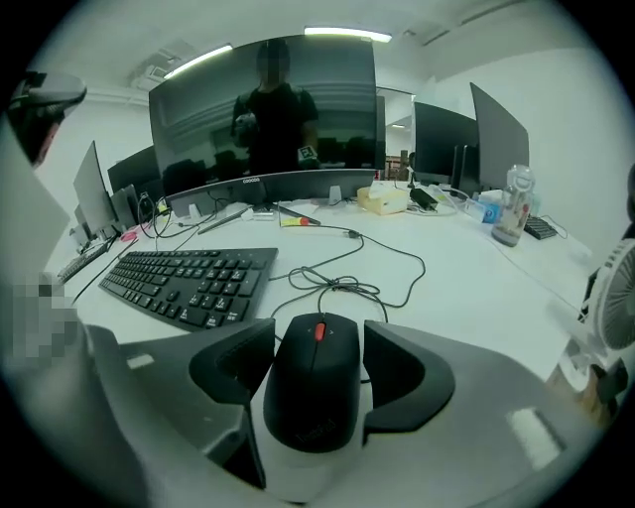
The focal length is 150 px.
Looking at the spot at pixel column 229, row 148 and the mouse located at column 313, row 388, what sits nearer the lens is the mouse located at column 313, row 388.
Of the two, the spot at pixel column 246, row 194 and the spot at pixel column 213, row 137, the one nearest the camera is the spot at pixel column 213, row 137.
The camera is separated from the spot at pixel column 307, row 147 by 298 millimetres.
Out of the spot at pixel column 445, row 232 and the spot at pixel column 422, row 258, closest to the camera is the spot at pixel column 422, row 258.
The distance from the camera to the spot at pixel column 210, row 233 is 343 millimetres.
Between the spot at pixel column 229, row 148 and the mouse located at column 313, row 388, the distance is 439 millimetres.
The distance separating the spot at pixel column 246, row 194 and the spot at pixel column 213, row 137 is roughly 206 millimetres.
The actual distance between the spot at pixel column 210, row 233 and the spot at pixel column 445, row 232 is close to 582 millimetres.
